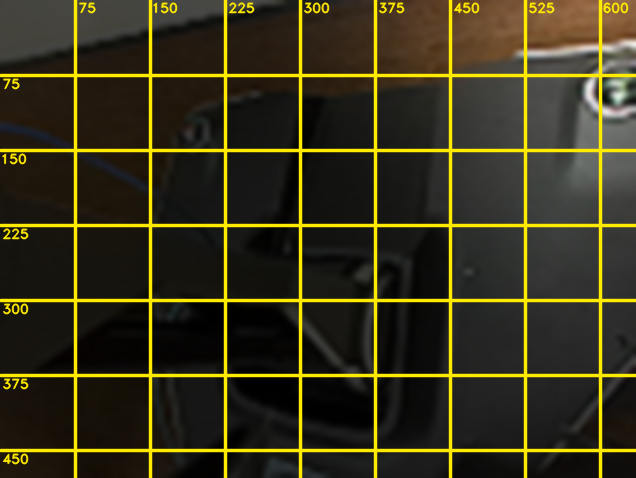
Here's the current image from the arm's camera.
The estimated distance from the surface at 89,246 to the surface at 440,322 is 13 in.
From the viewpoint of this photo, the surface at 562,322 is 15 in away.
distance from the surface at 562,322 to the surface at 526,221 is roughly 4 in
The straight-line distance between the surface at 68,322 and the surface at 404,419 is 12 in.
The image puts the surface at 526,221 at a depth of 17 in.
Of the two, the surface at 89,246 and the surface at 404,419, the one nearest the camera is the surface at 89,246.
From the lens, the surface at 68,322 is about 9 in away.
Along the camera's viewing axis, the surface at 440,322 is 17 in out.
